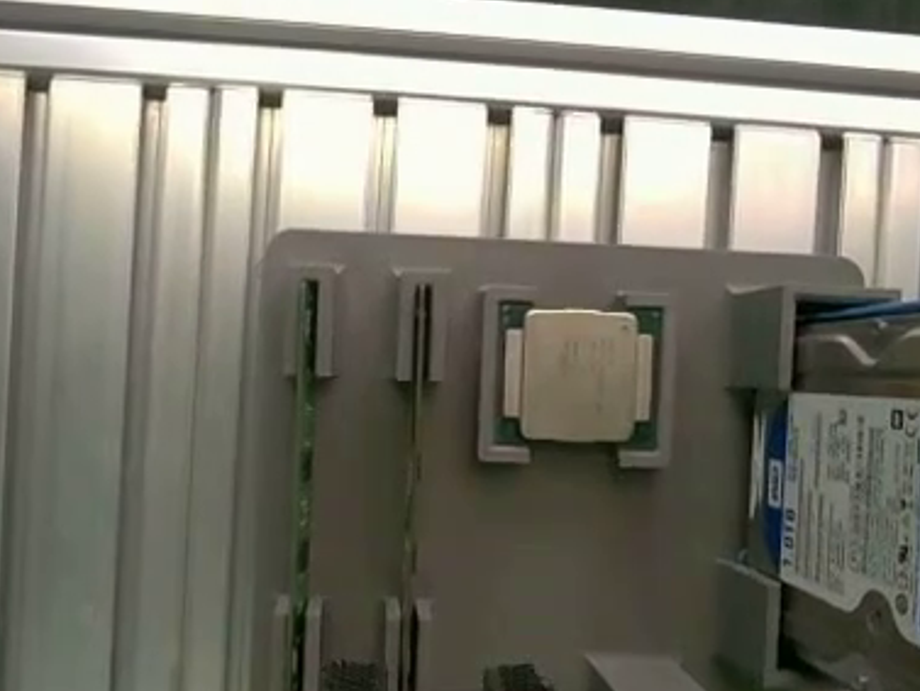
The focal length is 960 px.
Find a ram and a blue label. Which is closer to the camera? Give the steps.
Ram: at (413, 494), depth ≈ 32.5 cm
Blue label: at (896, 550), depth ≈ 24.0 cm
Depths: 24.0 < 32.5
Closer to the camera: blue label
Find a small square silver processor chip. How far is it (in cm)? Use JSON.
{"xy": [577, 374], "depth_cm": 31.7}
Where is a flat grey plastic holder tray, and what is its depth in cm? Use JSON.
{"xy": [603, 587], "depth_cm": 33.3}
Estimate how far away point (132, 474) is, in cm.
33.3
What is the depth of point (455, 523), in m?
0.33
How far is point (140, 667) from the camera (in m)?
0.33
